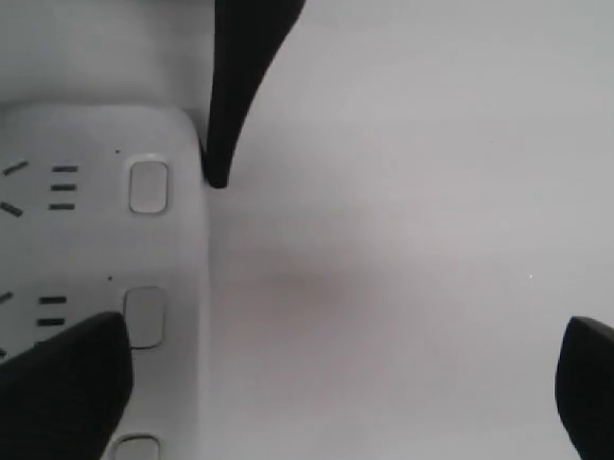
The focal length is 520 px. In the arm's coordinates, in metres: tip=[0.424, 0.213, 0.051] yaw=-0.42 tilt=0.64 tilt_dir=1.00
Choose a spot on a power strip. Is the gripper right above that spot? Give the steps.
Power strip: at (104, 223)
Where the gripper would land: (316, 379)
Error right in the picture ≈ -0.070 m
Error up in the picture ≈ 0.046 m
Picture right, in the arm's axes = (cos(yaw), sin(yaw)) = (cos(-0.42), sin(-0.42)) = (0.913, -0.408)
Picture up, in the arm's axes = (-sin(yaw), cos(yaw)) = (0.408, 0.913)
Move = error right × picture right + error up × picture up = -0.070 × (0.913, -0.408) + 0.046 × (0.408, 0.913) = (-0.045, 0.071) m
Goal = tip + move = (0.424, 0.213) + (-0.045, 0.071) = (0.379, 0.284) m
Distance to move = √((-0.045)² + 0.071²) = 0.084 m
Lined up (within 0.02 m)? 0.084 ≥ 0.02, so no
